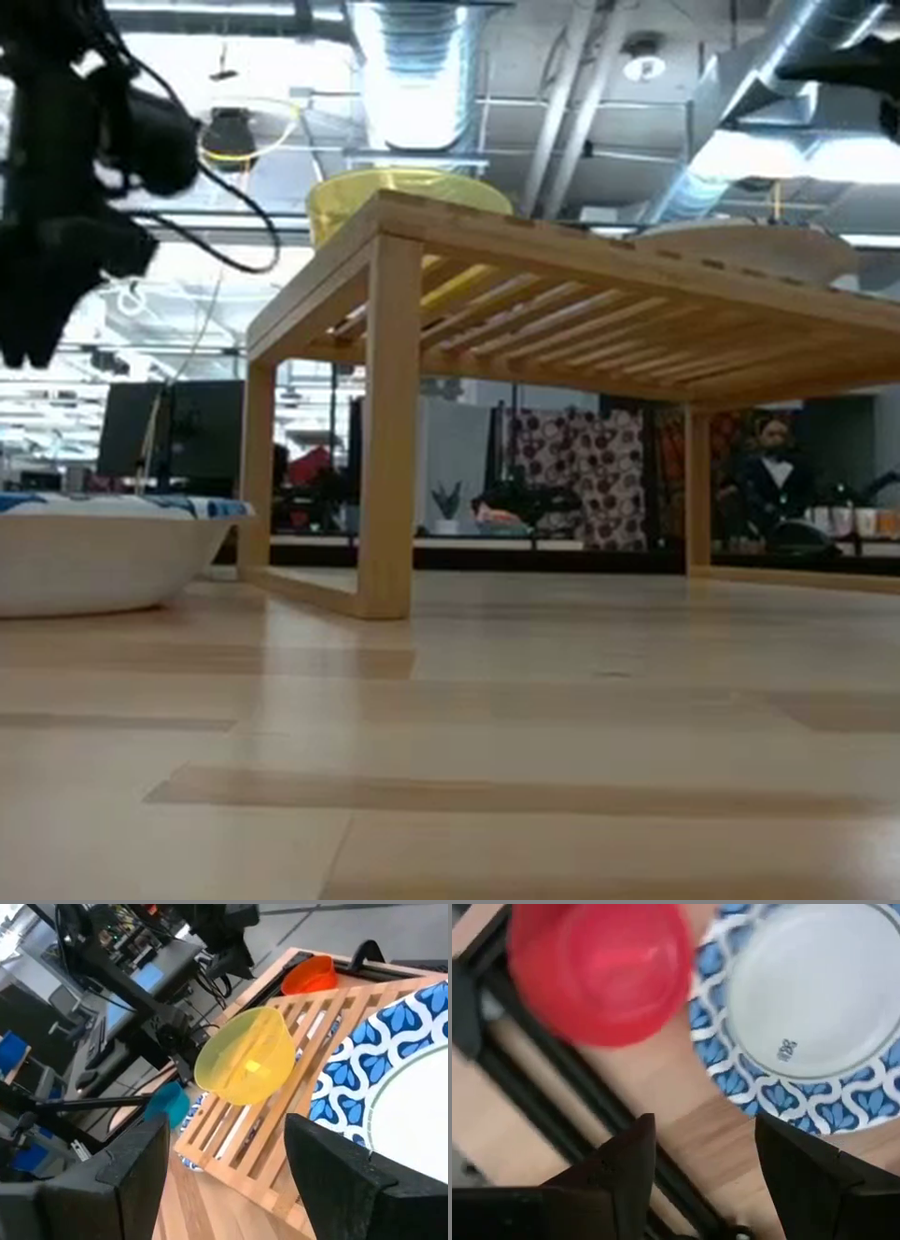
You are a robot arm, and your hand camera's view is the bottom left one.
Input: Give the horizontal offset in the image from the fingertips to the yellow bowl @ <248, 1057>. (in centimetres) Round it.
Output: right 5 cm
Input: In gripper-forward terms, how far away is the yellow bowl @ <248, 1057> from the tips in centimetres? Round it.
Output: 25 cm
